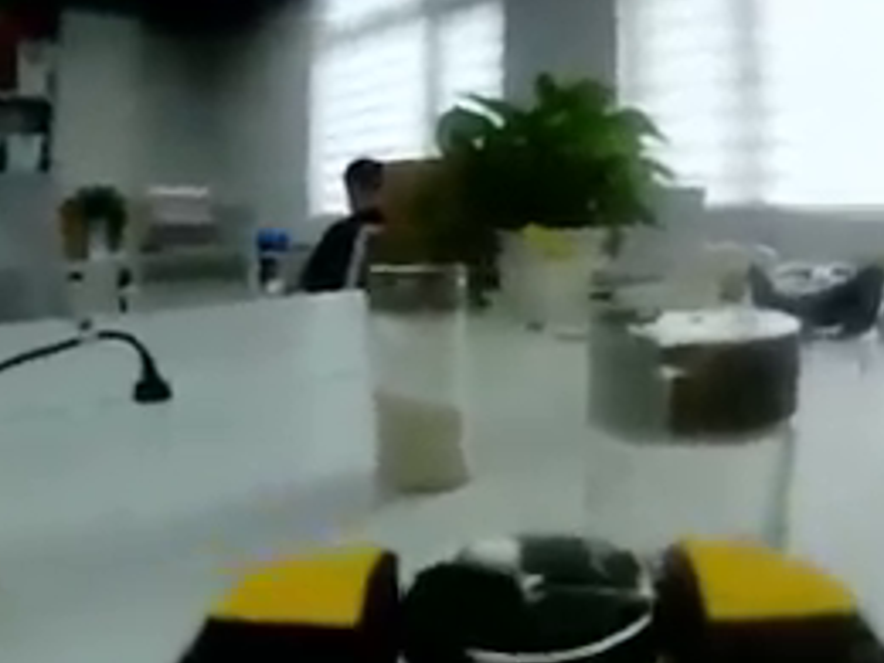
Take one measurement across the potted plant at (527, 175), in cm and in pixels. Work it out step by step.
Actual span ≈ 33.1 cm
Endpoints: (446, 117), (614, 238)
Span in pixels = √((614 − 446)² + (238 − 117)²) = 207 px
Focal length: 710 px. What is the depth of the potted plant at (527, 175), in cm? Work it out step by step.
Depth = focal length × actual span / span in pixels = 710 × 33.1 / 207 = 113.5 cm
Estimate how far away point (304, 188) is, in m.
4.414
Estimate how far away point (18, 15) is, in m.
3.932
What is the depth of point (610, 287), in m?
1.193
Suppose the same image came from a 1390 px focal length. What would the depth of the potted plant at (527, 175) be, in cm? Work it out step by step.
Depth = focal length × actual span / span in pixels = 1390 × 33.1 / 207 = 222.3 cm
